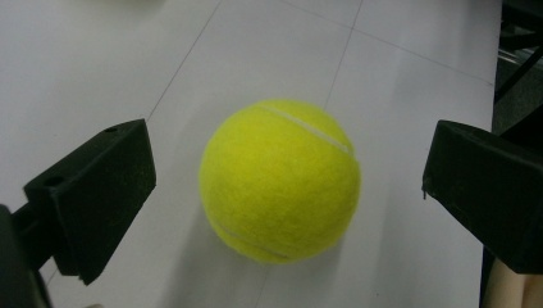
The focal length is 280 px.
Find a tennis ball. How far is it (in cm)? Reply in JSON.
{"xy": [279, 170], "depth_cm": 8.9}
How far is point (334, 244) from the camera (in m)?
0.145
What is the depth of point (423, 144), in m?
0.172
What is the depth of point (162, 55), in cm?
17.1
